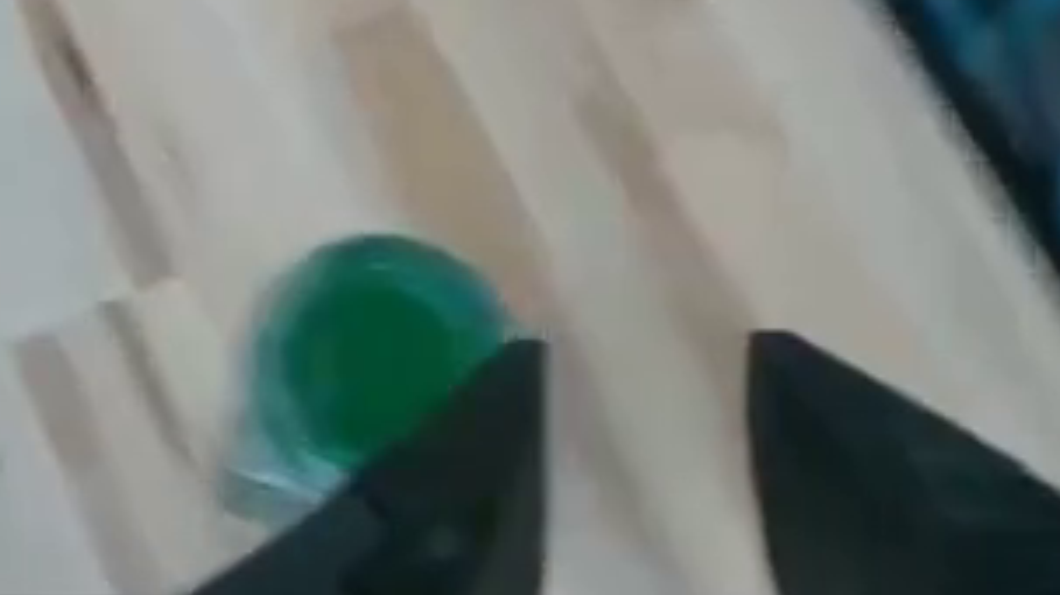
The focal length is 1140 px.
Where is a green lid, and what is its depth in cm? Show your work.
Position in the image: (386, 320)
Endpoints: (266, 433), (450, 256)
Apparent size = √((450 - 266)² + (433 - 256)²) = 255 px
Actual size ≈ 4.2 cm
Depth = focal length · actual size / apparent size = 1140 · 4.2 / 255 = 18.8 cm
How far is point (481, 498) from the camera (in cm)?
7.0
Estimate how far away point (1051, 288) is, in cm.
35.2
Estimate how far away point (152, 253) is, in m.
0.283
